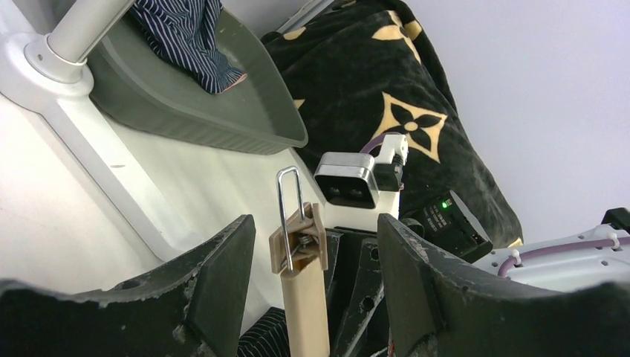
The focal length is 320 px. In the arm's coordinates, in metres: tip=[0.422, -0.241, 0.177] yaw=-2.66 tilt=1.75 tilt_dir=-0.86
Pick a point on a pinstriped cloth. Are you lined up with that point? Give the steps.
Pinstriped cloth: pixel (177, 21)
Going straight down, the gripper lands at: (279, 242)
Offset right in the picture ≈ -0.142 m
Offset up in the picture ≈ 0.336 m
Picture right, in the arm's axes = (cos(yaw), sin(yaw)) = (cos(-2.66), sin(-2.66)) = (-0.886, -0.463)
Picture up, in the arm's axes = (-sin(yaw), cos(yaw)) = (0.463, -0.886)
Move = offset right × picture right + offset up × picture up = -0.142 × (-0.886, -0.463) + 0.336 × (0.463, -0.886) = (0.281, -0.232) m
Target = tip + move = (0.422, -0.241) + (0.281, -0.232) = (0.703, -0.473) m
Length of the move = √(0.281² + (-0.232)²) = 0.364 m
Lined up (within 0.02 m)? 0.364 ≥ 0.02, so no
